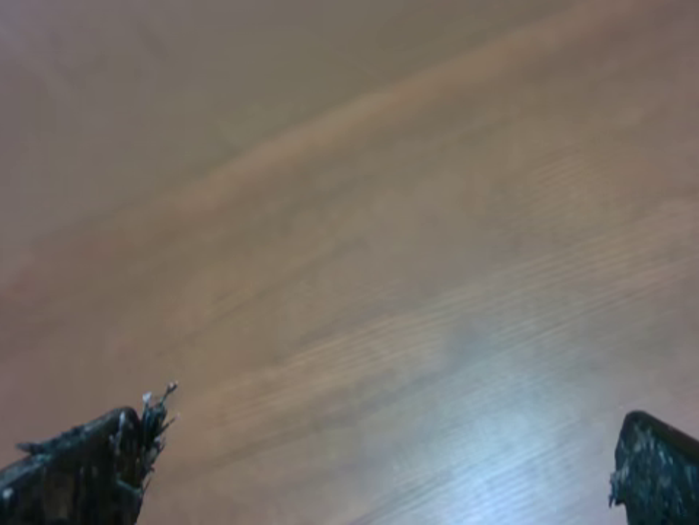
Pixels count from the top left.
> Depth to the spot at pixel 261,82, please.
66.9 cm
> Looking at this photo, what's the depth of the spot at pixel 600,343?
39.1 cm
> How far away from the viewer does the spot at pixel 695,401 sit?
34.1 cm
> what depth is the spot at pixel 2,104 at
63.4 cm
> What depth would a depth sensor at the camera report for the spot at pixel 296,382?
49.0 cm
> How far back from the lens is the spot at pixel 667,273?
39.9 cm
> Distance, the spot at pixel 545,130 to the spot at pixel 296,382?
40.1 cm
